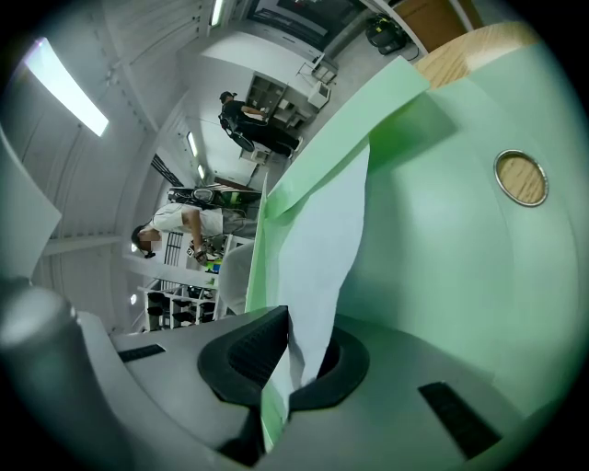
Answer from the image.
Q: Between the surface at [345, 135] and the surface at [271, 213], which is further from where the shot was taken?
A: surface at [271, 213]
Q: Between the surface at [215, 135] and the surface at [293, 149], which is further from where the shot was taken?
A: surface at [215, 135]
Q: Between the surface at [181, 281] and the surface at [276, 245], which is further from where the shot was taken?
A: surface at [181, 281]
